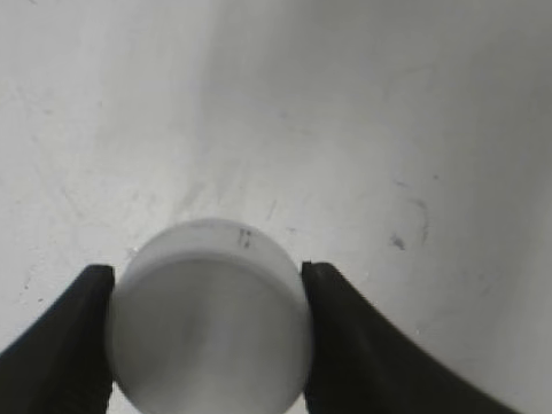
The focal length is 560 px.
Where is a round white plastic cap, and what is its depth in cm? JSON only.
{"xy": [210, 329], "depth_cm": 10.3}
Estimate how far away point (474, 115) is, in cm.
17.3
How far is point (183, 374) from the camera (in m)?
0.106
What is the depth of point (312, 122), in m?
0.180
